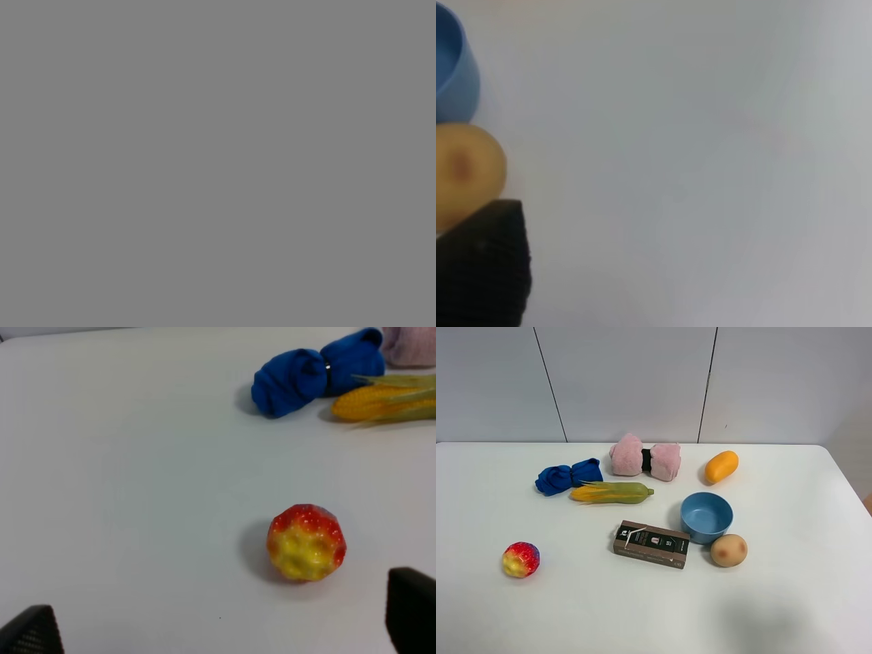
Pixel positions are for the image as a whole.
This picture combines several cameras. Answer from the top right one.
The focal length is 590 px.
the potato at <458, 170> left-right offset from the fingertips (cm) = left 16.4
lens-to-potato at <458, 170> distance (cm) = 35.0
